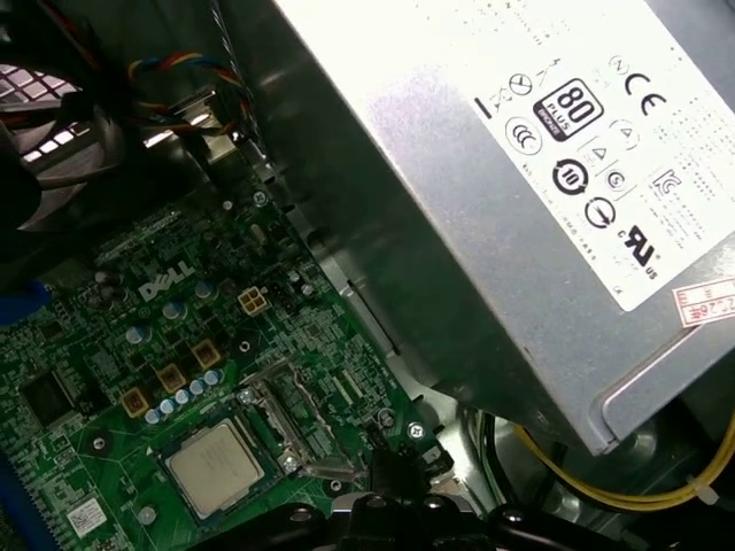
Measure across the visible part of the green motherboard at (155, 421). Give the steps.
Actual span: about 15.9 cm
Endpoints: (29, 493), (350, 312)
Apparent span = sqrt((350 - 29)^2 + (493 - 312)^2) = 369 px
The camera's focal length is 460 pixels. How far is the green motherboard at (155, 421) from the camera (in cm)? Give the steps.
Depth = focal length * actual span / apparent span = 460 * 15.9 / 369 = 19.8 cm
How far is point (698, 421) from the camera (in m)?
0.216
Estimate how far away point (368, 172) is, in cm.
9.3
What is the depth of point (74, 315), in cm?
20.6
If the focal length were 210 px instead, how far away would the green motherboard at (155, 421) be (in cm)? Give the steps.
Depth = focal length * actual span / apparent span = 210 * 15.9 / 369 = 9.0 cm
